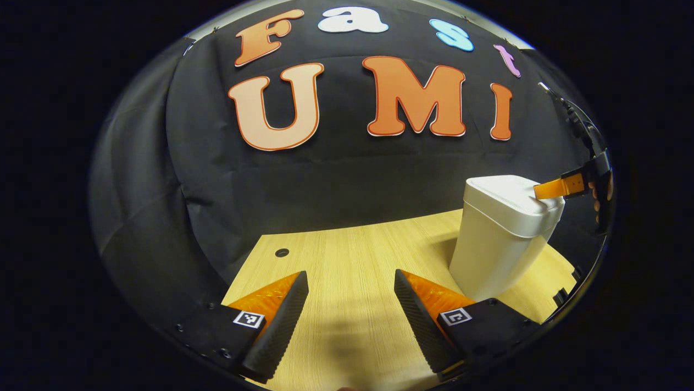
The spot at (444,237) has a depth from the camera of 60.0 centimeters.
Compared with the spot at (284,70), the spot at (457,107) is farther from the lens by 8.0 centimeters.
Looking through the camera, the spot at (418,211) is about 70.0 centimeters away.
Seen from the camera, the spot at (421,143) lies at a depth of 56.2 centimeters.
